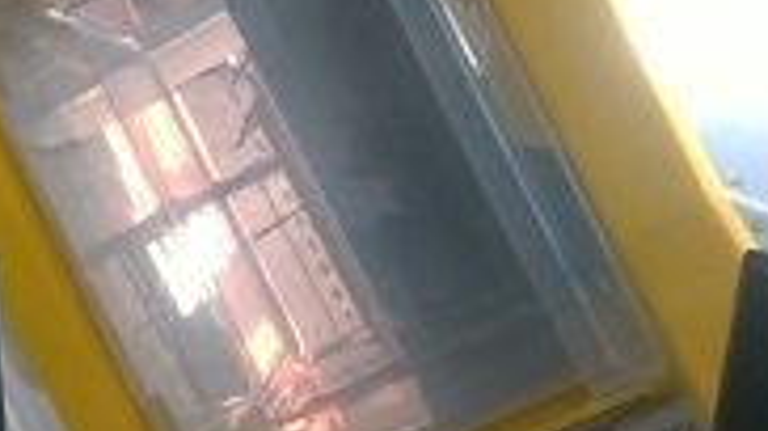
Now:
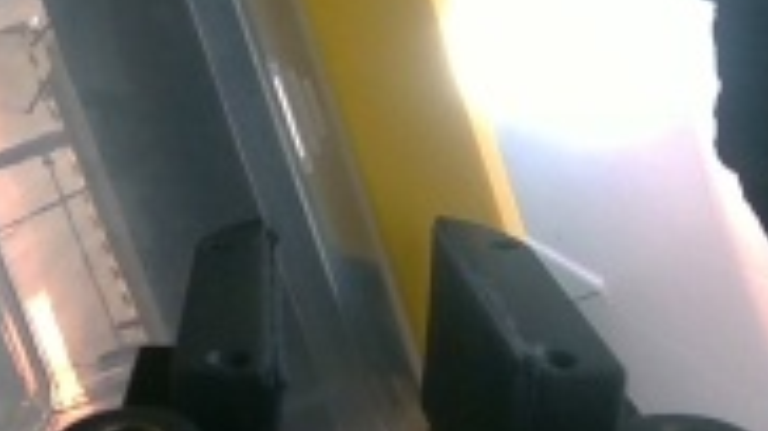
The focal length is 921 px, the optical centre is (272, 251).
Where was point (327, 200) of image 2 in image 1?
[501, 99]
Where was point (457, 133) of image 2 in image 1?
[602, 28]
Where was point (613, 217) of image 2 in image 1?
out of view
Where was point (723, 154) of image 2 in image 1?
out of view
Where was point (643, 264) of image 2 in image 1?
out of view
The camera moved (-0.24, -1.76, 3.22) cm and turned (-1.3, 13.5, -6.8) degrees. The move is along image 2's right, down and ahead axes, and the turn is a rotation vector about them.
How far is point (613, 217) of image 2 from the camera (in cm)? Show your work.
Same point in image 1: out of view, so can't triangulate
Depth ≈ 182.4 cm
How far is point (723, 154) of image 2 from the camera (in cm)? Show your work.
Same point in image 1: out of view, so can't triangulate
Depth ≈ 154.9 cm
